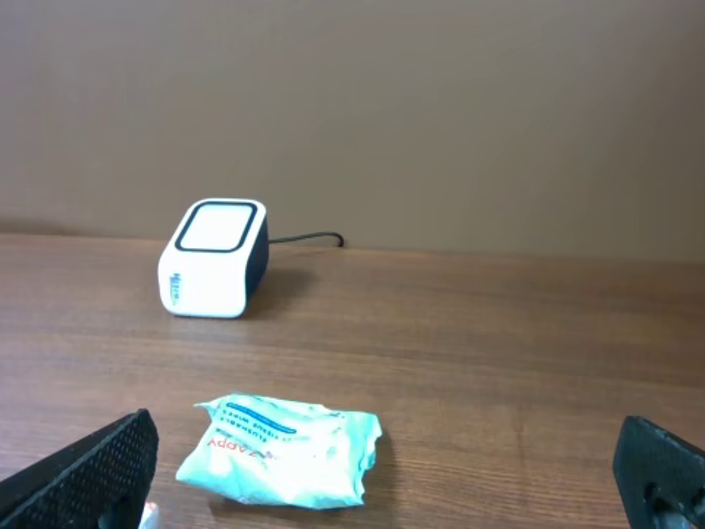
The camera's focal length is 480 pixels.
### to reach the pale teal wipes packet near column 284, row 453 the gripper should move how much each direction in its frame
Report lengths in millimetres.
63 millimetres to the left, 153 millimetres down, 141 millimetres forward

